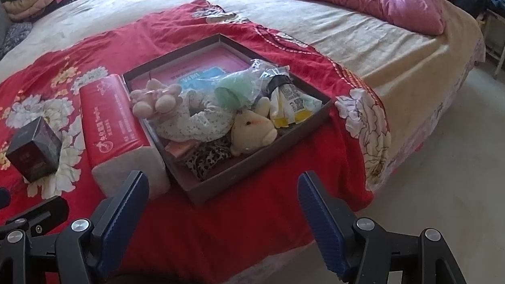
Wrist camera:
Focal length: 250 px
Operator: If you numbered the pink plush toy at (154, 101) and the cream plush animal at (253, 129) from left to right, which would get number 1: the pink plush toy at (154, 101) or the cream plush animal at (253, 129)?
Robot: The pink plush toy.
Operator: Putting the cream plush animal at (253, 129) and the pink plush toy at (154, 101) in a lunchbox without changing their sideways order in the image, on which side does the cream plush animal at (253, 129) end up: right or left?
Robot: Right.
